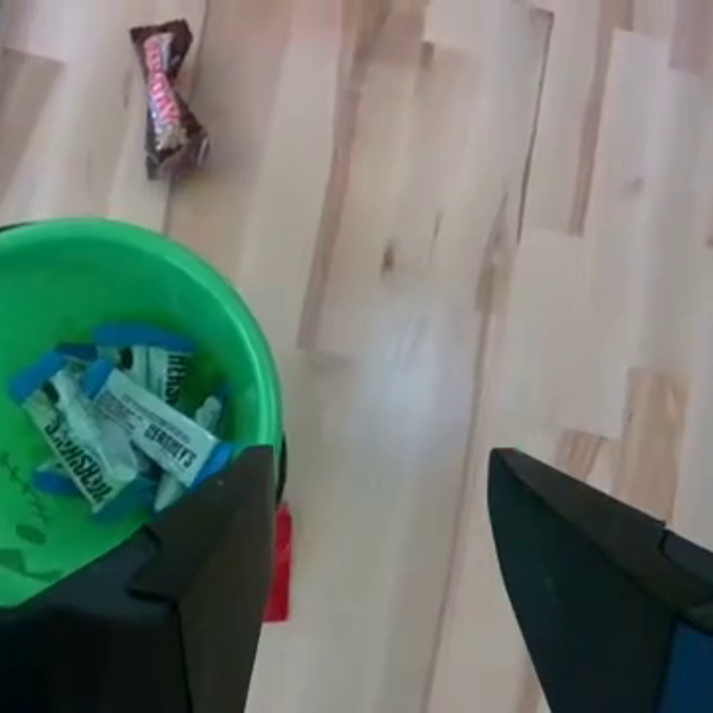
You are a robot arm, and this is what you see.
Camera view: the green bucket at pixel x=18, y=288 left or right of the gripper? left
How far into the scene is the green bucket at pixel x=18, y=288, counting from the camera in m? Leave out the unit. 0.29
